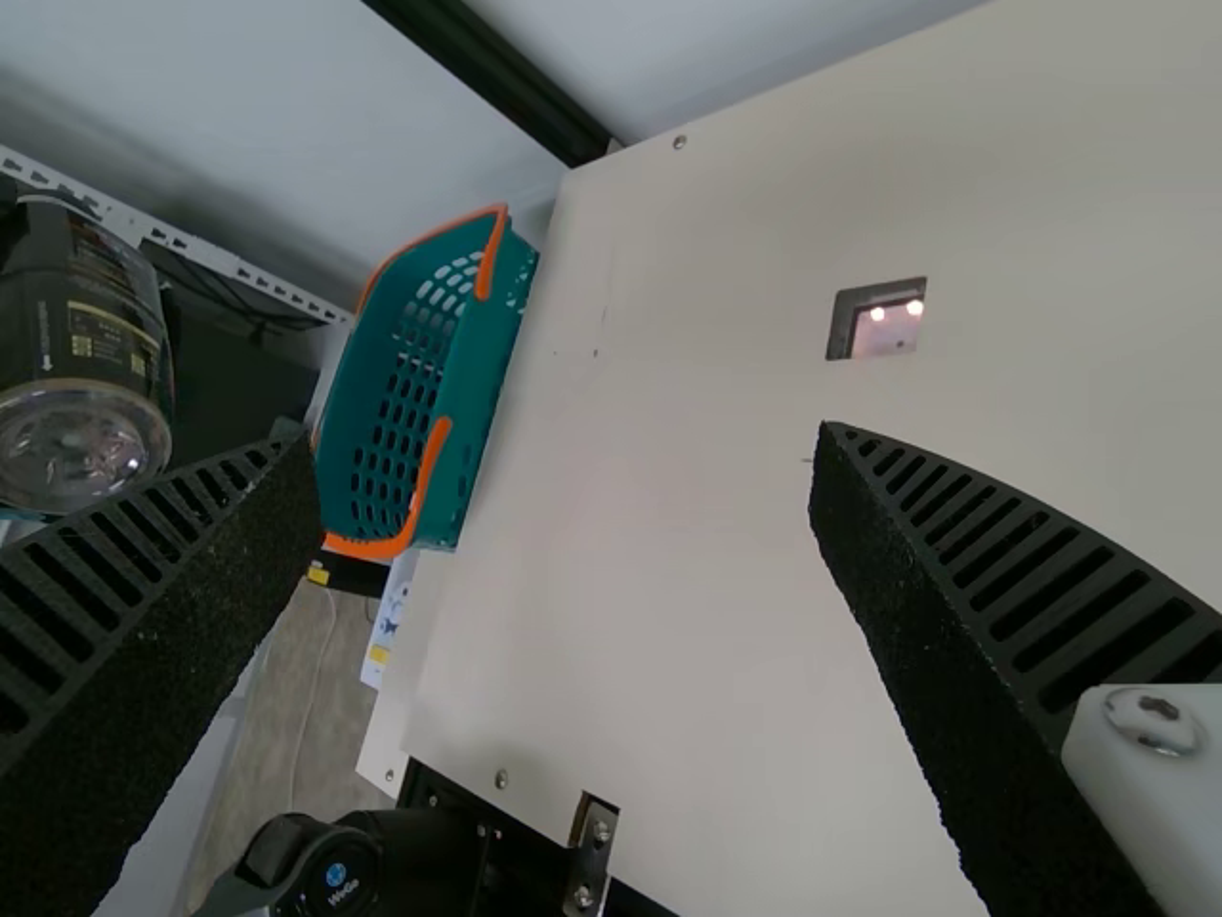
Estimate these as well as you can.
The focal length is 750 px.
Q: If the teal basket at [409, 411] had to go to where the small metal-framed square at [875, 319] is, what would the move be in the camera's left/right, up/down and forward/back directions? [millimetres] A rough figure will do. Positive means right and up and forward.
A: +420, +30, -461
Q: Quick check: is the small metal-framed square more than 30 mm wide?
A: yes
